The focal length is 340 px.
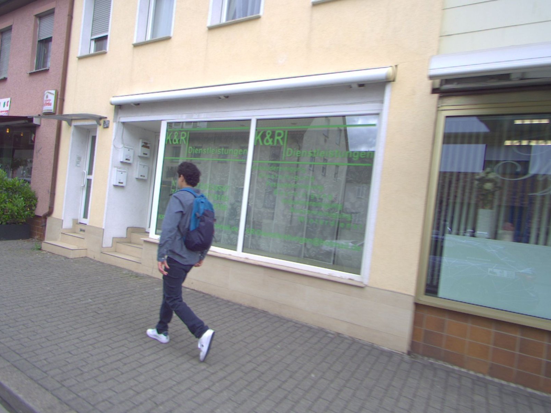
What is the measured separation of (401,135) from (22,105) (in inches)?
351

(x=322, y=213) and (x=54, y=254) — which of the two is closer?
(x=322, y=213)

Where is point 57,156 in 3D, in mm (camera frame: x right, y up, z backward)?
(-4654, 1038, -7079)

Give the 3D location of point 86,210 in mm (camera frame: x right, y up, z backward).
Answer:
(-4125, -79, -7252)

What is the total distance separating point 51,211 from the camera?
23.0 ft

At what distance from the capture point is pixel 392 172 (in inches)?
154

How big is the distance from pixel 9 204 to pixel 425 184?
26.7 ft

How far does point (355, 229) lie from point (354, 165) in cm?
76

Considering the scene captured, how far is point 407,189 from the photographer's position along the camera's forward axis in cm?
383

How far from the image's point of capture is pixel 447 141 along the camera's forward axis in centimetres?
392

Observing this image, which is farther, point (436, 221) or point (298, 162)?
point (298, 162)

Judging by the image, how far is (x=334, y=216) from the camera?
432 cm

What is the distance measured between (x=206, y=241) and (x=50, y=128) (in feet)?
21.9

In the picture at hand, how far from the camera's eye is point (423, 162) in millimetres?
3756

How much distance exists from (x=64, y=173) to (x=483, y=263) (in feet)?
24.6

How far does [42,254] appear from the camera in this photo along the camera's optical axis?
6.31m

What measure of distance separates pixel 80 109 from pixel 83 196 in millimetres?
1746

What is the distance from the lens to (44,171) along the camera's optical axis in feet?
24.8

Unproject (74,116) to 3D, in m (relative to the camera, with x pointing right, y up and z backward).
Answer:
(-4.17, 1.80, -6.89)

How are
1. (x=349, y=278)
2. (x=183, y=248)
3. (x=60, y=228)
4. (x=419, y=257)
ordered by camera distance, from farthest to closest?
1. (x=60, y=228)
2. (x=349, y=278)
3. (x=419, y=257)
4. (x=183, y=248)

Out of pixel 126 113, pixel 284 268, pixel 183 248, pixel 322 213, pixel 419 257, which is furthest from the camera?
pixel 126 113

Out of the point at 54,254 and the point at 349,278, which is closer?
the point at 349,278

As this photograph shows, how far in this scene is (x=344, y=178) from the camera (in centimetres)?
509
